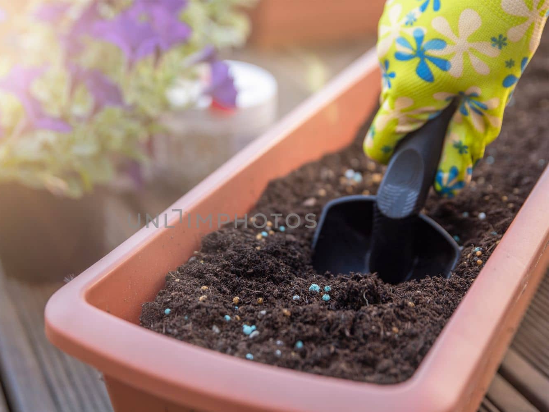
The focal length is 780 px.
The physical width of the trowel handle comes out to 29 millimetres.
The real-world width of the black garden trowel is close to 83 millimetres.
